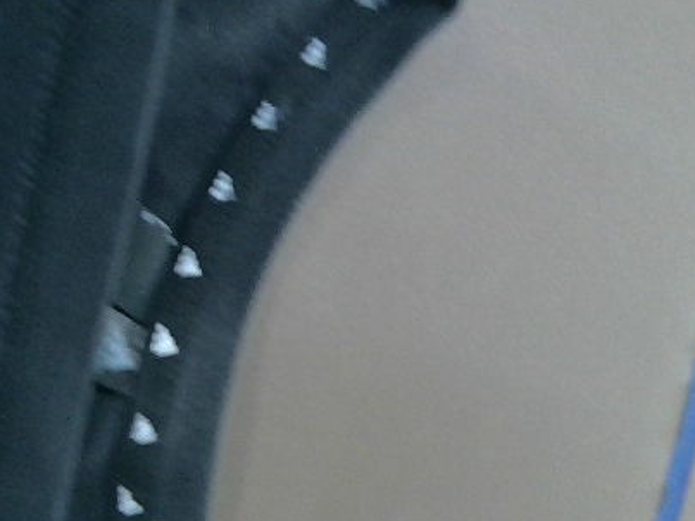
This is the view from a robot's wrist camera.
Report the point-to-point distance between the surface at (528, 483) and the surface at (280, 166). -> ~134 mm
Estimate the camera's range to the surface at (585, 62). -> ~258 mm
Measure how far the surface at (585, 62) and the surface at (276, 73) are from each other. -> ~106 mm
